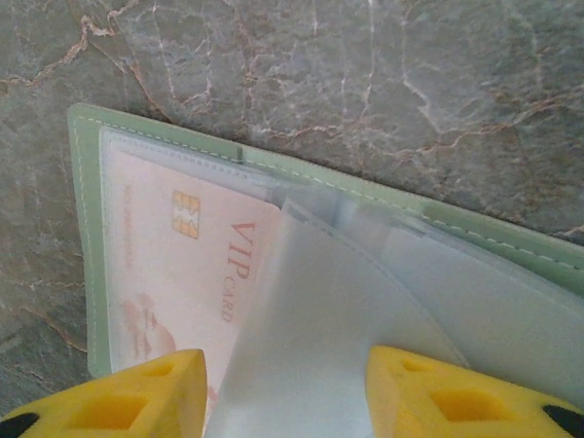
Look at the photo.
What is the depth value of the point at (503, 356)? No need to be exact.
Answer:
It's about 8 cm away.
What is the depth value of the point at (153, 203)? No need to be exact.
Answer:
It's about 11 cm away.
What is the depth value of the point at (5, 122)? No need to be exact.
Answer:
It's about 15 cm away.
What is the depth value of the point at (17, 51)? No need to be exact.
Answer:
It's about 14 cm away.
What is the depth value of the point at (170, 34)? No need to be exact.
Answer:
It's about 10 cm away.
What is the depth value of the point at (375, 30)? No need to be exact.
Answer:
It's about 8 cm away.
